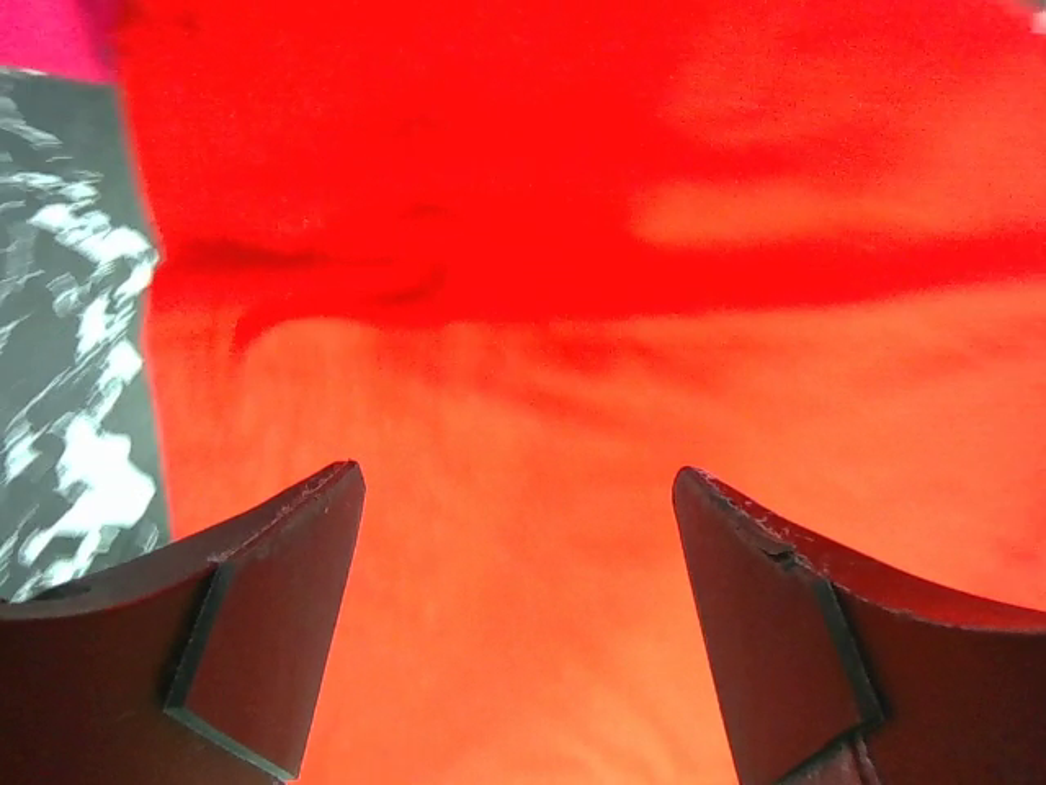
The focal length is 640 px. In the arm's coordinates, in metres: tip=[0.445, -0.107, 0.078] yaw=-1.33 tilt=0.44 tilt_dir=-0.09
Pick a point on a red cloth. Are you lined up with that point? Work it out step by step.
Red cloth: at (531, 257)
Where the gripper would land: (489, 372)
Offset right in the image: about 0.013 m
Offset up in the image: about 0.037 m
Image right, in the arm's axes = (cos(yaw), sin(yaw)) = (cos(-1.33), sin(-1.33)) = (0.238, -0.971)
Image up, in the arm's axes = (-sin(yaw), cos(yaw)) = (0.971, 0.238)
Move = offset right * image right + offset up * image up = 0.013 * (0.238, -0.971) + 0.037 * (0.971, 0.238) = (0.039, -0.004) m
New position = tip + move = (0.445, -0.107) + (0.039, -0.004) = (0.484, -0.111) m
Distance to move = sqrt(0.039^2 + (-0.004)^2) = 0.039 m
Lined up (within 0.02 m)? 0.039 >= 0.02, so no
